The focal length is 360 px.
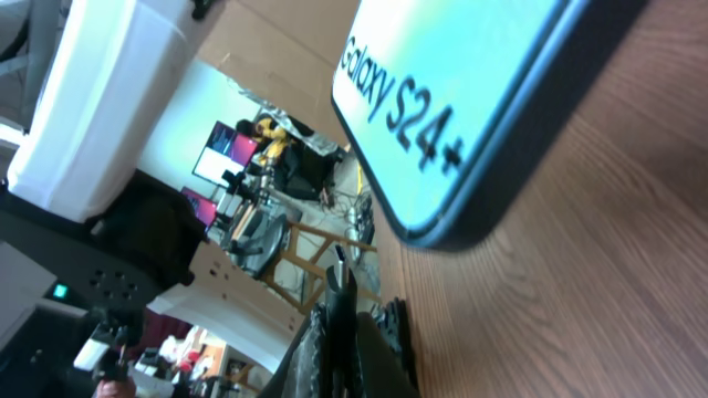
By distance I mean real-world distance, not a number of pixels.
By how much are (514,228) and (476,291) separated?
0.097 m

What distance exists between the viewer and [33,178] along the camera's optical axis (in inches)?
8.92

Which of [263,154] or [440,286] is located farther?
[263,154]

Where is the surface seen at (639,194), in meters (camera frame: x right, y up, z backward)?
(0.284, 0.003, -0.350)

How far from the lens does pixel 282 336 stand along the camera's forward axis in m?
0.368

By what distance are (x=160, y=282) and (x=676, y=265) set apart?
424 millimetres

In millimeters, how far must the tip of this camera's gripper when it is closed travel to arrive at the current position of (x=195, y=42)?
189

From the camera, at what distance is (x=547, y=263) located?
1.317ft

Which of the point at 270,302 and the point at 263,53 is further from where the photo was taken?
the point at 263,53

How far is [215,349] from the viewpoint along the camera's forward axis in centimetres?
161.8

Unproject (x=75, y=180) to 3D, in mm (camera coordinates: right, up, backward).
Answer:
(-179, 11, -231)

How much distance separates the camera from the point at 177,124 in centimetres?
366.3

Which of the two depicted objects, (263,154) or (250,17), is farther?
(263,154)

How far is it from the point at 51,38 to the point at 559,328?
176.19 inches

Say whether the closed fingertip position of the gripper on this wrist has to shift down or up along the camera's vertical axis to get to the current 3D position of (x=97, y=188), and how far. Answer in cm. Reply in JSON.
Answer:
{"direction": "up", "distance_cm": 4.1}

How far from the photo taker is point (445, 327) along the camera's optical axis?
48.7 cm

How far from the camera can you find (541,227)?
1.416ft

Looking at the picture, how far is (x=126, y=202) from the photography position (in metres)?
0.278

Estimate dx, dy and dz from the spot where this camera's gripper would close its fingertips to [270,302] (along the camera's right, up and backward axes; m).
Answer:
(-0.083, -0.074, -0.276)

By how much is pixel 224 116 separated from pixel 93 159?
12.710 feet

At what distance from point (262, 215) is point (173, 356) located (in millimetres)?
1020

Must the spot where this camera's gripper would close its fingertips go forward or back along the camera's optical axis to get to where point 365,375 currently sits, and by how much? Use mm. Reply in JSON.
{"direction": "back", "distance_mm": 33}

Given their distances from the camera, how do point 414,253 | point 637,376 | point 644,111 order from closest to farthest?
1. point 637,376
2. point 644,111
3. point 414,253

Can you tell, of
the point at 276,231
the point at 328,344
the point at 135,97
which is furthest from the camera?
the point at 276,231

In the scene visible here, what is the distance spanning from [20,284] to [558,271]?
4825mm

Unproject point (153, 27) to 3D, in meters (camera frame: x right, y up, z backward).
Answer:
(-0.101, 0.087, -0.182)

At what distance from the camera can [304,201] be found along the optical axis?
3577mm
